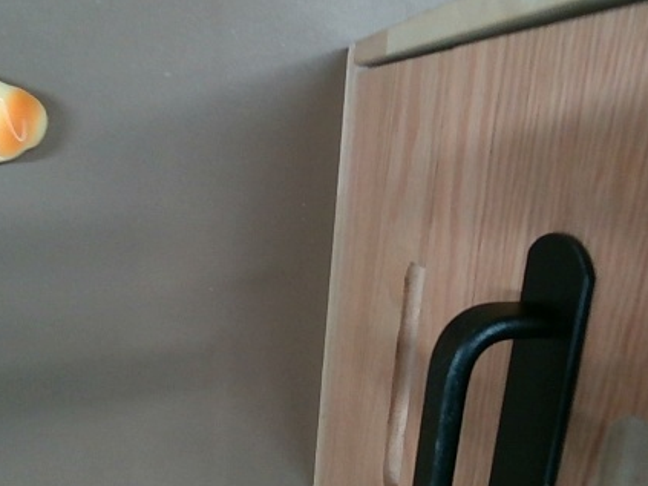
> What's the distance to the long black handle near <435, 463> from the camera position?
17.9cm
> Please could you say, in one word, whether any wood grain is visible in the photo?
Yes
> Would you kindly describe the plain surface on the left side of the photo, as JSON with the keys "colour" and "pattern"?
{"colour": "grey", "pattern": "plain"}
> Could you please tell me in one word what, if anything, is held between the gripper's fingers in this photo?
Nothing
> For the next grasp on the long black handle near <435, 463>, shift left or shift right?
Right
